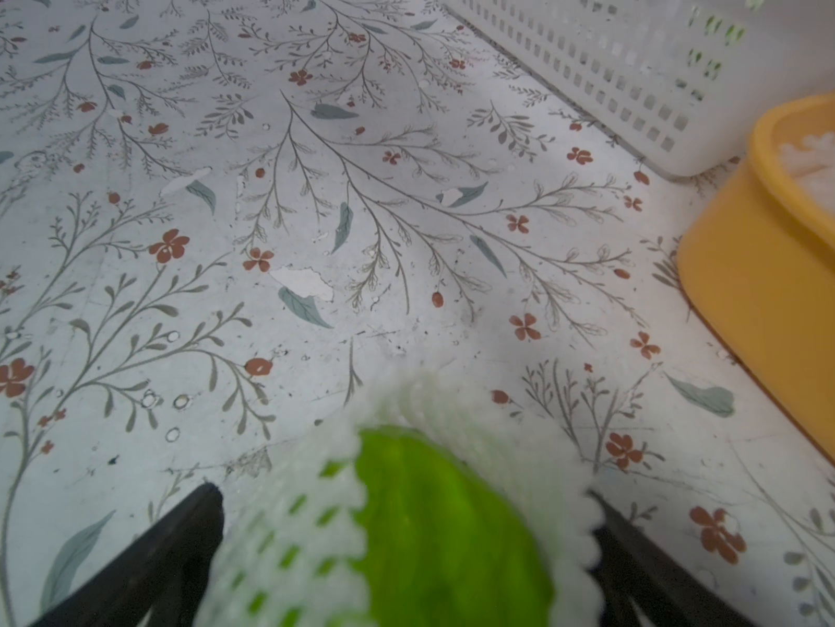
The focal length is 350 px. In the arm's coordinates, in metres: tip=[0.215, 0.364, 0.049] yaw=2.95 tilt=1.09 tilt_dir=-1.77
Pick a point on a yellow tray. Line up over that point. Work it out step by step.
Yellow tray: at (793, 288)
Spot straight below the gripper: (393, 521)
Gap right in the image ≈ 0.142 m
Gap up in the image ≈ 0.065 m
Image right, in the arm's axes = (cos(yaw), sin(yaw)) = (cos(2.95), sin(2.95)) = (-0.982, 0.190)
Image up, in the arm's axes = (-sin(yaw), cos(yaw)) = (-0.190, -0.982)
Move = gap right · image right + gap up · image up = 0.142 · (-0.982, 0.190) + 0.065 · (-0.190, -0.982) = (-0.152, -0.037) m
New position = tip + move = (0.215, 0.364) + (-0.152, -0.037) = (0.063, 0.327) m
Distance to move = √((-0.152)² + (-0.037)²) = 0.156 m
Lined up already (within 0.02 m)? 0.156 ≥ 0.02, so no
